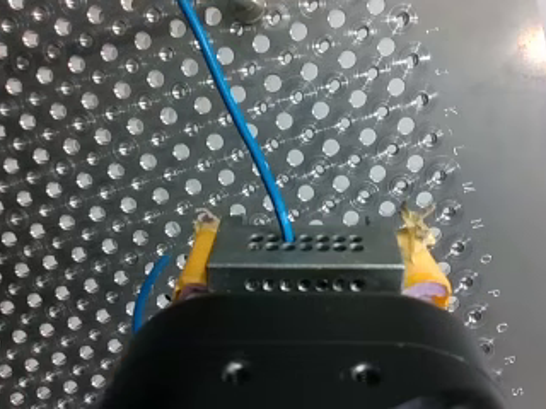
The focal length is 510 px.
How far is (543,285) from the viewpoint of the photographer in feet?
0.944

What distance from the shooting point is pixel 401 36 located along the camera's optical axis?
0.276 metres

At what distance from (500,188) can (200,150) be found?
17.0cm

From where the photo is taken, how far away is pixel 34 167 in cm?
30.9

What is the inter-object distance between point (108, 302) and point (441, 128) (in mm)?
222

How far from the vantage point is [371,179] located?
290mm

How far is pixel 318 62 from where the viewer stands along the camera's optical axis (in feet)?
0.905

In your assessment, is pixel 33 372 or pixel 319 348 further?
pixel 33 372

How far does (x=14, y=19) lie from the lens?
294mm

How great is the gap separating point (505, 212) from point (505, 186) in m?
0.015

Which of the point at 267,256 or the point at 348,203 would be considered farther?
the point at 348,203

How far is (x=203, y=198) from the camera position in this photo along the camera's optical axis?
11.80 inches

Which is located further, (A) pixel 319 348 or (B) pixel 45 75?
(B) pixel 45 75

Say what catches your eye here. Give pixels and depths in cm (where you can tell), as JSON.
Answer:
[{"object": "blue cable", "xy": [238, 120]}, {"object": "grey connector block", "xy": [306, 271], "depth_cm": 10.4}]

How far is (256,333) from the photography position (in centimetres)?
8.1

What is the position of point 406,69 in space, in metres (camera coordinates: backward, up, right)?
(-0.276, 0.073, 0.072)

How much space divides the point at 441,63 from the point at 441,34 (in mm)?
15

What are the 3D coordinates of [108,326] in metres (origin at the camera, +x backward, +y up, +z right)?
(-0.323, -0.075, -0.101)
